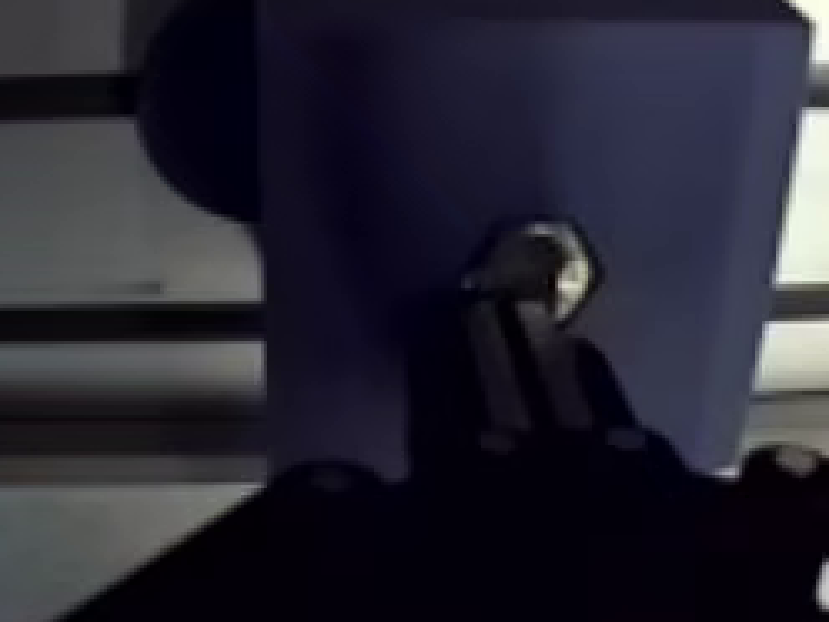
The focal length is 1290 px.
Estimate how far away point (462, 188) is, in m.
0.169
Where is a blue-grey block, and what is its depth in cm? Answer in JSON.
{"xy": [536, 61], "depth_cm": 16.1}
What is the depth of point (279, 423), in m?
0.185
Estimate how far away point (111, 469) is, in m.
0.266
